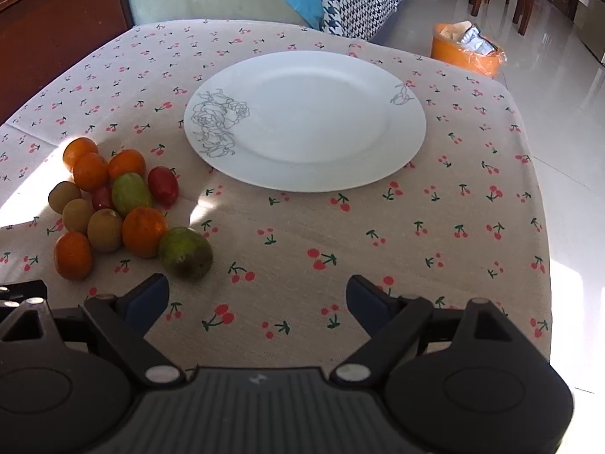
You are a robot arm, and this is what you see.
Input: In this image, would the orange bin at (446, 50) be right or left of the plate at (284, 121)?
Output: Right
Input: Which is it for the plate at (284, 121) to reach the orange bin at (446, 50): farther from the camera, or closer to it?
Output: Farther
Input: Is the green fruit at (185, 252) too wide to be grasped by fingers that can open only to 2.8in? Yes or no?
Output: No
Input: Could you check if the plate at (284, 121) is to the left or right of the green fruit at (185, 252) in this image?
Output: Right
